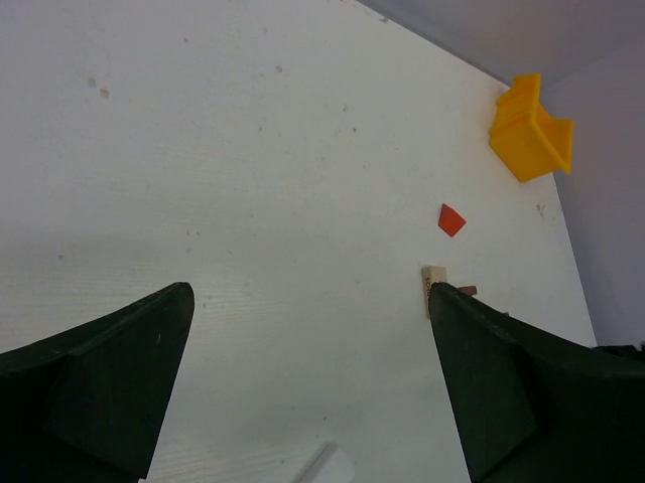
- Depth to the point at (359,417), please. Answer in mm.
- about 364mm
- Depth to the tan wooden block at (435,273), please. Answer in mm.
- about 474mm
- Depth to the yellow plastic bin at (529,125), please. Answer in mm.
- about 594mm
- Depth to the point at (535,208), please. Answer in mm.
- about 697mm
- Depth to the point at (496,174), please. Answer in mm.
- about 639mm
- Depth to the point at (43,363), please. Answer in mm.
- about 74mm
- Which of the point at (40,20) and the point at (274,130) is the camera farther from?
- the point at (274,130)
